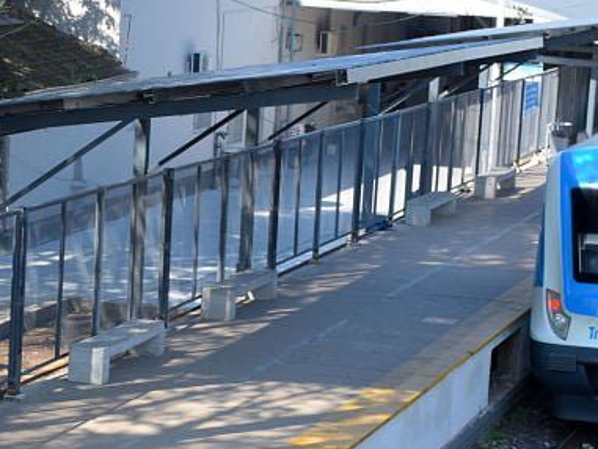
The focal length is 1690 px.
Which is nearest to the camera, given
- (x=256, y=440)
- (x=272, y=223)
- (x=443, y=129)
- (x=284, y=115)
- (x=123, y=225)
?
(x=256, y=440)

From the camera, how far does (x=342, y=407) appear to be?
554 inches

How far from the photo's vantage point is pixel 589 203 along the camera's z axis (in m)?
16.0

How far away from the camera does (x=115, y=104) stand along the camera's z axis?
53.9ft

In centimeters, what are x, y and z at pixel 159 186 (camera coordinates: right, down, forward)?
(-134, -37, 1619)

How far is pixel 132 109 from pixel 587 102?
2142 centimetres

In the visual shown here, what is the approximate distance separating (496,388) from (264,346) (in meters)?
2.77

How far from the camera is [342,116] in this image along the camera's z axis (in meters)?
40.3

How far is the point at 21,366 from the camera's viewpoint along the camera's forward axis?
14.2 metres

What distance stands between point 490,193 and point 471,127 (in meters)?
1.27

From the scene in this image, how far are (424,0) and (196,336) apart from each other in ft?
61.8

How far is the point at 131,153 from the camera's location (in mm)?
29196

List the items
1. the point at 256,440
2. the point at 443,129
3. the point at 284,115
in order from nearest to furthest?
the point at 256,440
the point at 443,129
the point at 284,115

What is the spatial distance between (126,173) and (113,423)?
16066 mm

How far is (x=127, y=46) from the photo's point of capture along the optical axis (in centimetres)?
2923

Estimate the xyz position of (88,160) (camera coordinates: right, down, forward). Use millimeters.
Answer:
(-3499, -1063, 28040)

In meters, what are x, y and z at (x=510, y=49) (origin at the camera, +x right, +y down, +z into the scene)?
(2.62, -2.17, 21.42)

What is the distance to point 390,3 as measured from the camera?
3416 centimetres

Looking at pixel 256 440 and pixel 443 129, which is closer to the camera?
pixel 256 440

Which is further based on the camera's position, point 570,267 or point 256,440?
point 570,267

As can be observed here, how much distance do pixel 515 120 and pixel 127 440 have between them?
19.9 metres

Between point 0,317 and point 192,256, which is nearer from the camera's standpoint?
point 0,317

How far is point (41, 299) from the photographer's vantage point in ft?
47.8
